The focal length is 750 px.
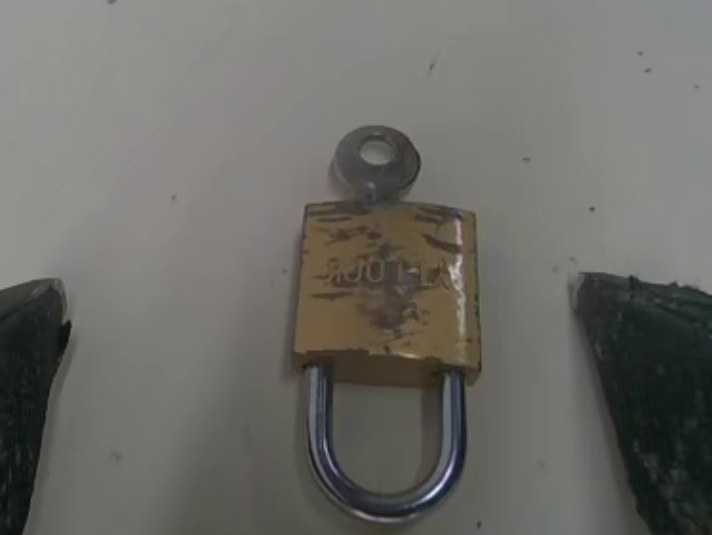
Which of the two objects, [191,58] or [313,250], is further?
[191,58]

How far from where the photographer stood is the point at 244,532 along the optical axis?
0.312ft

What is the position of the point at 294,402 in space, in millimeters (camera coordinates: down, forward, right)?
(19, 103, -9)

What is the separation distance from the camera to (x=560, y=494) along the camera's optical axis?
10.0 cm

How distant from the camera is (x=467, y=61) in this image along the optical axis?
0.428 feet

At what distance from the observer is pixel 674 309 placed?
0.088 m

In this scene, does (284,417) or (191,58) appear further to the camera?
(191,58)

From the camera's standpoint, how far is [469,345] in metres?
0.096

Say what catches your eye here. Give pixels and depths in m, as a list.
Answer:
- key [377,160]: 0.117 m
- brass padlock [389,303]: 0.097 m

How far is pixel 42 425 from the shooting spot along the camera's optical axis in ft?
0.319

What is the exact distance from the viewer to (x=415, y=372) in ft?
0.322

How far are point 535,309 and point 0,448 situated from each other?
74mm

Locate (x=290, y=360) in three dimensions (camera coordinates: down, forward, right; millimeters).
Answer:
(13, 106, -10)

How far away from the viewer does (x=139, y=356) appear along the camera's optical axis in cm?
10.5

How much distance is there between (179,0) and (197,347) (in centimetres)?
7.0

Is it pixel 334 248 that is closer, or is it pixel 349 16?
pixel 334 248

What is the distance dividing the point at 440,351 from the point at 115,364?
46mm
